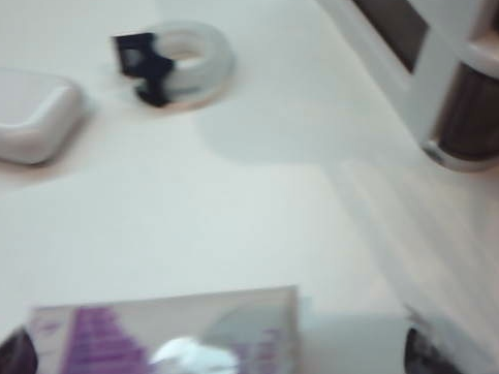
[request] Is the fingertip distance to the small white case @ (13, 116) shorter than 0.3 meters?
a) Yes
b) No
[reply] a
